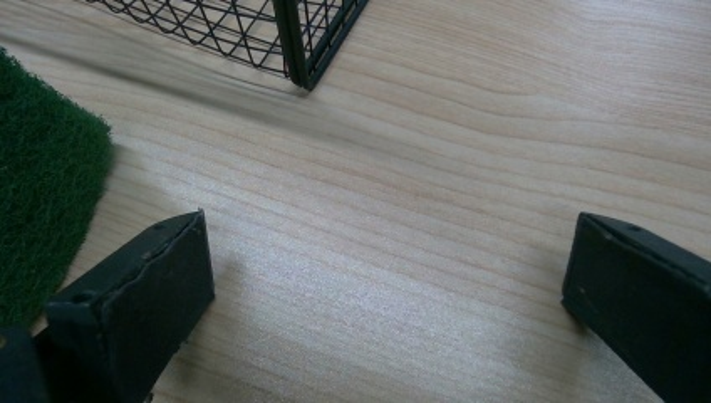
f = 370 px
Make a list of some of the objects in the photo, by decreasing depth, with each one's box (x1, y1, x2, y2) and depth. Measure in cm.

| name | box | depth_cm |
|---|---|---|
| black wire mesh basket | [87, 0, 367, 91] | 10.7 |
| green scouring pad | [0, 47, 112, 326] | 9.1 |

